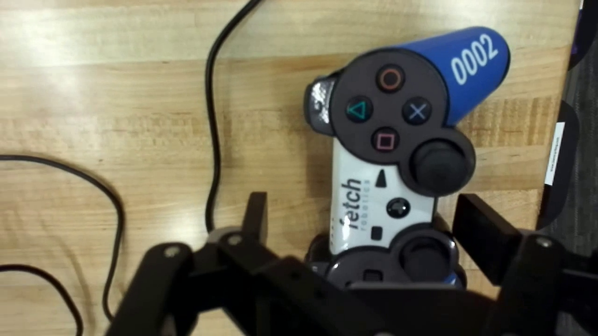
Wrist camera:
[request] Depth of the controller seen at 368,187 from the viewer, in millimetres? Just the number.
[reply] 151
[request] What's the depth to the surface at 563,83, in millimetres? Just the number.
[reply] 182
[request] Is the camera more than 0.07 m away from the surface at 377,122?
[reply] Yes
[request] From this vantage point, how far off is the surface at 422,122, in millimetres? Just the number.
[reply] 137
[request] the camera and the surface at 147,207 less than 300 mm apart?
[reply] Yes
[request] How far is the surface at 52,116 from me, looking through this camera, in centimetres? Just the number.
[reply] 18.6
